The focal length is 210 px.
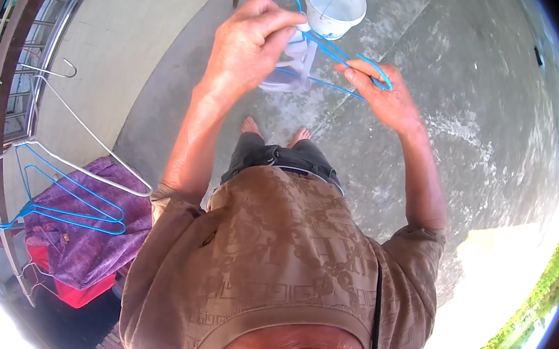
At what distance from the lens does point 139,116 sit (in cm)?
132.4

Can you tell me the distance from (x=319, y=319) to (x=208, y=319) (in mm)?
92

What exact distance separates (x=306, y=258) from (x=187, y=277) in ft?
0.39

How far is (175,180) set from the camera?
28.1 centimetres

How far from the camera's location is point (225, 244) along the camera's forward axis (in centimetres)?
21.2

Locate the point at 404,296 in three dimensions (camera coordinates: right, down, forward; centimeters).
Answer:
(15.2, 14.3, 19.0)

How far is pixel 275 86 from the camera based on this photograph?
1.561 feet

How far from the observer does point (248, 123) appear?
50.44 inches

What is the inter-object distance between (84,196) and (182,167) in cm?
75.1

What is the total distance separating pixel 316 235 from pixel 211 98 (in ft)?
0.62

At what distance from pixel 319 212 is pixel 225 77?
0.21 metres

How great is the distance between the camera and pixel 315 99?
124.1 cm

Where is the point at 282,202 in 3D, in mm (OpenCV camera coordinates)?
(3, 35, 270)

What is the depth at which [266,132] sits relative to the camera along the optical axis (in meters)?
1.30

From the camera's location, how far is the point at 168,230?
23.6 cm

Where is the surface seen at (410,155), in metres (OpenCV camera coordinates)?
(0.195, -0.028, 0.271)

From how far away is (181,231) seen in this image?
24.8 centimetres
